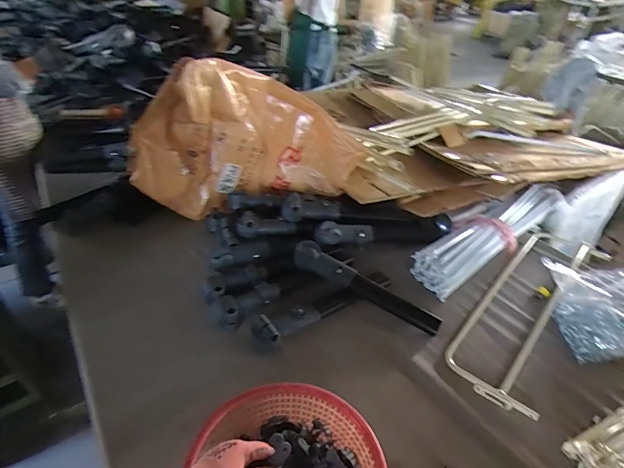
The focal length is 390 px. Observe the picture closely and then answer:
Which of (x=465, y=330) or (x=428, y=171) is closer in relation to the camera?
(x=465, y=330)

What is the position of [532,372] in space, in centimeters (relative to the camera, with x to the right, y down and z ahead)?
(47.1, 29.6, 84.1)

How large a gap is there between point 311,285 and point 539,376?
0.54 metres

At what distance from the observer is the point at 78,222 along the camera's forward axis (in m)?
1.17

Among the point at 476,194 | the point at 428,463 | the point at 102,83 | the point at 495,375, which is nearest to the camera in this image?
the point at 428,463

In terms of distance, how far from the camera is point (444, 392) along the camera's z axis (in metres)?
0.81

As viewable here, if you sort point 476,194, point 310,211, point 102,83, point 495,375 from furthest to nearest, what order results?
point 102,83
point 476,194
point 310,211
point 495,375

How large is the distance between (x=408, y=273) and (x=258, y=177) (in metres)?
0.61

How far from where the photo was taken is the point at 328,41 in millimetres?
2663

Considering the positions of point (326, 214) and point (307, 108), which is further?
point (307, 108)

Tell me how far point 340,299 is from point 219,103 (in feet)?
2.16

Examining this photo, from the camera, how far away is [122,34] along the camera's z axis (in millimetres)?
1343

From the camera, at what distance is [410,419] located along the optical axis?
75.9 cm

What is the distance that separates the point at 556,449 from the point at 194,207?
1.09 m

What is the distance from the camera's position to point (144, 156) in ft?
3.64

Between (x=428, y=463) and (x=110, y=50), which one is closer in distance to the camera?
(x=428, y=463)

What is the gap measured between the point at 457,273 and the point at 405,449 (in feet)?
1.55

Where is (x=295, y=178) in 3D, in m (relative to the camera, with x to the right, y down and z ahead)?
(-0.057, -0.190, 1.339)

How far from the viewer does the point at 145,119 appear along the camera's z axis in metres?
1.06

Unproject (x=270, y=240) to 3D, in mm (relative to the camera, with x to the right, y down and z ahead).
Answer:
(-116, 17, 1089)

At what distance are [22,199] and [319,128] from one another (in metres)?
1.23

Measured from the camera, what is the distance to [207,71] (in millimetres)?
1051

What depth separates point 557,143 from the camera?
1618 millimetres
